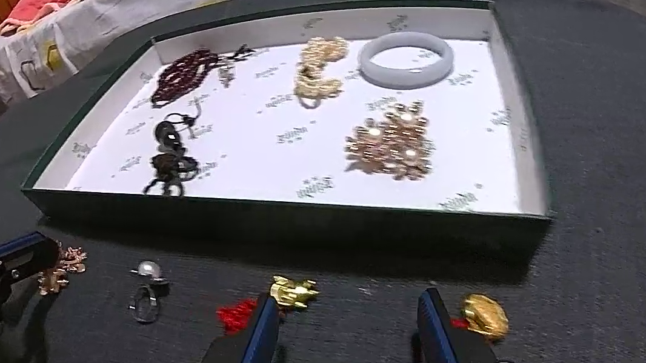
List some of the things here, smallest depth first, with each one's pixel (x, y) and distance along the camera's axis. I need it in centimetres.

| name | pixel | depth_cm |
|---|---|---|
| gold frog charm | [484, 316] | 12.7 |
| gold frog charm | [288, 293] | 15.0 |
| silver pearl ring | [148, 268] | 15.8 |
| rose gold brooch | [397, 146] | 18.2 |
| white jewelry tray | [253, 141] | 22.1 |
| white jade bangle | [429, 74] | 22.6 |
| black bead pendant | [166, 134] | 22.6 |
| pearl bracelet | [309, 83] | 24.2 |

